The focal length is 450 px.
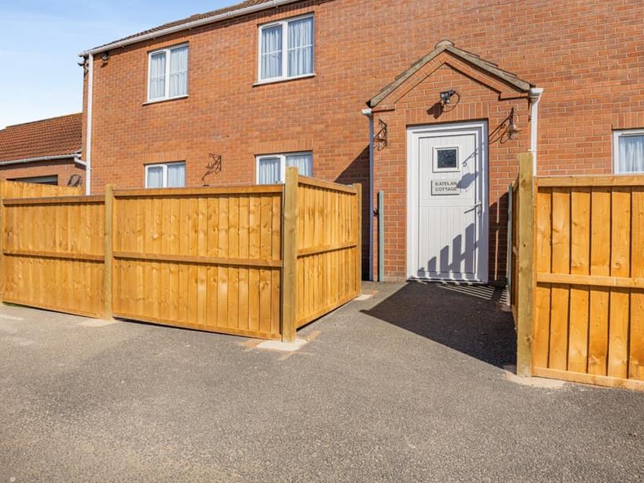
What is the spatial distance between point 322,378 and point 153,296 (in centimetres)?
298

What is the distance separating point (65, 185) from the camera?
13826 mm

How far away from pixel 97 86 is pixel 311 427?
534 inches

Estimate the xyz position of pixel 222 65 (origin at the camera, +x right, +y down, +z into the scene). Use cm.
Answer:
(-255, -449, 1137)

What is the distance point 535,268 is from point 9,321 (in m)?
6.79

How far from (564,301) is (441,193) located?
454cm

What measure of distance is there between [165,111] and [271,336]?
30.0 feet

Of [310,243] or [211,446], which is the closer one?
[211,446]

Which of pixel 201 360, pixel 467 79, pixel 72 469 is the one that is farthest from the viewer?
pixel 467 79

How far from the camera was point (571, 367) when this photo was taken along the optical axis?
150 inches

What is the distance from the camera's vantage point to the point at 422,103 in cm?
813

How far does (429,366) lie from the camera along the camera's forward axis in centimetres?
420

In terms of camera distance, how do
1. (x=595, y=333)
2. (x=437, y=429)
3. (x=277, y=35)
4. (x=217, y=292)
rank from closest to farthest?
(x=437, y=429) → (x=595, y=333) → (x=217, y=292) → (x=277, y=35)

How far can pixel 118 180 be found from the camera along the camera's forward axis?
1278cm

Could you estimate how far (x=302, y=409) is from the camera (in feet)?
10.7

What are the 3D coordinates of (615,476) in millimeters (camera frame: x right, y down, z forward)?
(1564, 1253, 2397)

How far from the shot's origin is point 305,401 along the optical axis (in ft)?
11.2

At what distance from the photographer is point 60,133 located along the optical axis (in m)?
15.7

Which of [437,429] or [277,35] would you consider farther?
[277,35]

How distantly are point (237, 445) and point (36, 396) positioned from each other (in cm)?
194

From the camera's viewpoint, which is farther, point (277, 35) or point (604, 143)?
point (277, 35)

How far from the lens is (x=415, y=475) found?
7.85 feet

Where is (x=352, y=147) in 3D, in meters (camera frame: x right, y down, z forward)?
(0.66, -2.04, 9.77)
